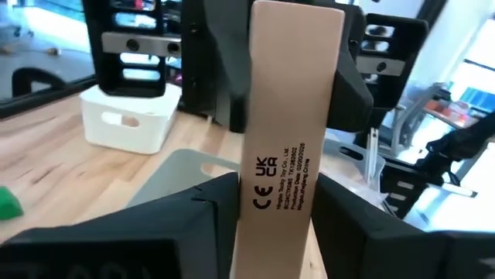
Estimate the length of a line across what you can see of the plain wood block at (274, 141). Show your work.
Actual size ≈ 3.2 cm
Edge pixels: (244, 138), (321, 147)
Apparent size = √((321 - 244)² + (147 - 138)²) = 78 px
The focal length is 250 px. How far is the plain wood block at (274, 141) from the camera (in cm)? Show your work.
Distance = focal length × actual size / apparent size = 250 × 3.2 / 78 = 10.3 cm
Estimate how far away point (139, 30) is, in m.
0.137
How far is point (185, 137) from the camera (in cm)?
55.1
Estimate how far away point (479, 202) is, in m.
3.116
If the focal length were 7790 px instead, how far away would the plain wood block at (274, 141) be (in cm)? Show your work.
Distance = focal length × actual size / apparent size = 7790 × 3.2 / 78 = 319.6 cm
